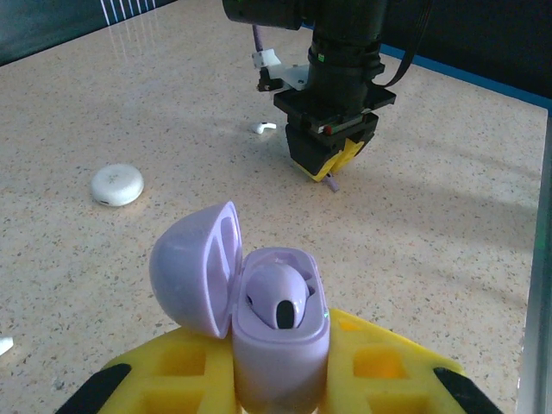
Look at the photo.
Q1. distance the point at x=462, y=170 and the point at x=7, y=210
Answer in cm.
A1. 49.5

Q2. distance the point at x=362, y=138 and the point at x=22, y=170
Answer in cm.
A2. 35.4

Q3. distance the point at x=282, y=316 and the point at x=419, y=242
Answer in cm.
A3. 30.3

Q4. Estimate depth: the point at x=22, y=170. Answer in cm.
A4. 35.0

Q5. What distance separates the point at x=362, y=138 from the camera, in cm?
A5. 33.3

